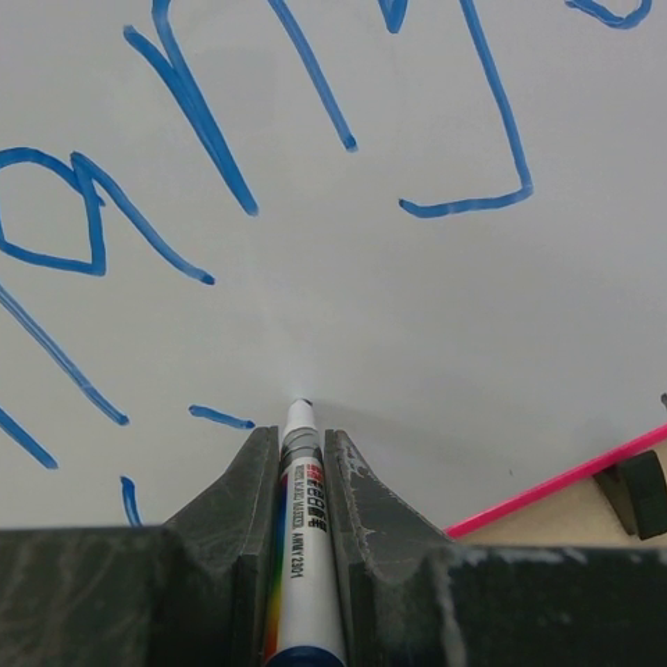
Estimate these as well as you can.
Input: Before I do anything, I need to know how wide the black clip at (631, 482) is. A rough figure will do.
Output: 2 centimeters.
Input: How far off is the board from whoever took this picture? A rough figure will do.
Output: 16 centimeters.
